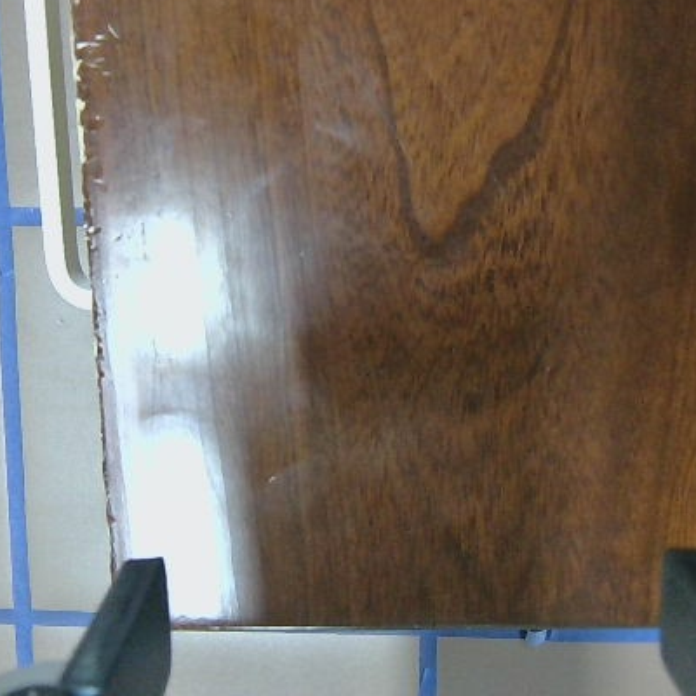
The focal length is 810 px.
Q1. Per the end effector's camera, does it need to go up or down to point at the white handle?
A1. Up.

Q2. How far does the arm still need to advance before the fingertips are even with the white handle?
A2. 134 millimetres.

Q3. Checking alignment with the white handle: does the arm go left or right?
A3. Left.

